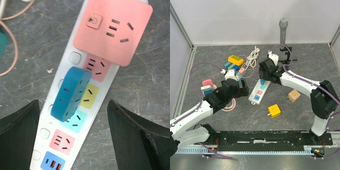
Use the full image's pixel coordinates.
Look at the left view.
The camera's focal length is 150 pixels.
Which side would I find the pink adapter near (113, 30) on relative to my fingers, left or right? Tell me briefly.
Going by the photo, right.
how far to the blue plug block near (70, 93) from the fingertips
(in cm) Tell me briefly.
1.5cm in a straight line.
